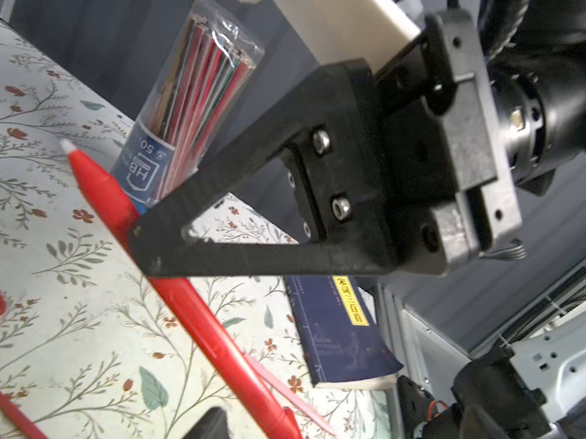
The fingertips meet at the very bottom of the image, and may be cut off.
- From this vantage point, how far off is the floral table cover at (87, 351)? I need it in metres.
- The z-distance from the camera to the floral table cover is 0.226 m.
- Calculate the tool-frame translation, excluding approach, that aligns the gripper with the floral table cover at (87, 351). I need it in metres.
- In the gripper's frame, pointing the fingers straight at the floral table cover at (87, 351) calls for a shift of 0.175 m left and 0.080 m down.
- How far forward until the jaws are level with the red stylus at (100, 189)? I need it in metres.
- Moving straight along its axis, the tool tip reaches the level of the red stylus at (100, 189) after 0.023 m.
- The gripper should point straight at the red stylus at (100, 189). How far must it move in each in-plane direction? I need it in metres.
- To center the red stylus at (100, 189) on the tool axis, the gripper moves 0.066 m left and 0.058 m up.
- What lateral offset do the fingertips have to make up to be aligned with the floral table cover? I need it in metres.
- The arm's lateral step to align the jaws with the floral table cover is 0.175 m left.
